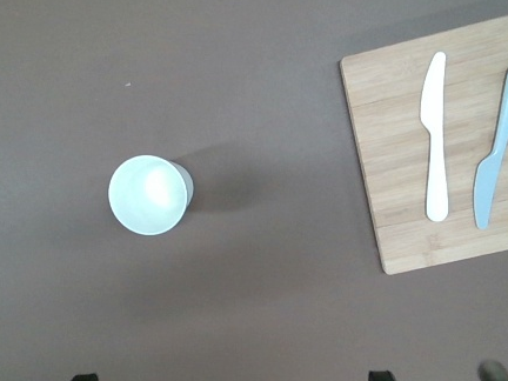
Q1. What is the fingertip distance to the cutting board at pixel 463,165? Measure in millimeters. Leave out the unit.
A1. 395

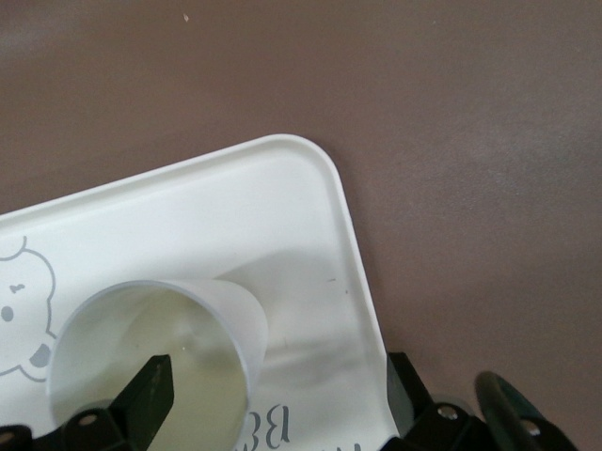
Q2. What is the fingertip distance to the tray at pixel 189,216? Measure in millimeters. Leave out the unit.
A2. 100

